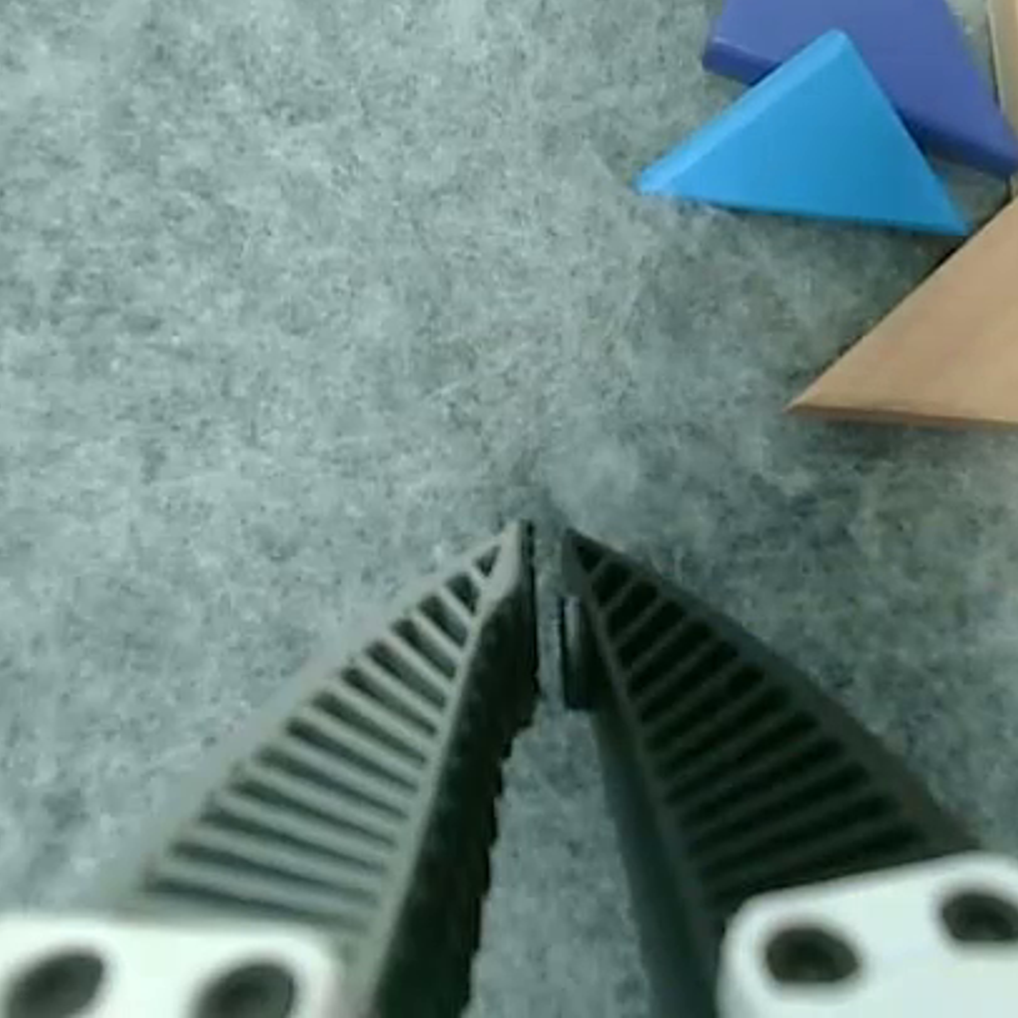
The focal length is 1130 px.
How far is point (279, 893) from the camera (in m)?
0.08
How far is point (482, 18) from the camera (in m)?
0.16
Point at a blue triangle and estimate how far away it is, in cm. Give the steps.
Pixel: (816, 141)
Edge pixels: (801, 213), (823, 36)
Apparent span = sqrt((823 - 801)^2 + (213 - 36)^2) = 178 px
Actual span: about 2.4 cm
Distance = focal length * actual span / apparent span = 1130 * 2.4 / 178 = 15.2 cm
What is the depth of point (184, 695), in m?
0.14
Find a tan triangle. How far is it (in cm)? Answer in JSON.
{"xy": [954, 359], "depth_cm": 15.3}
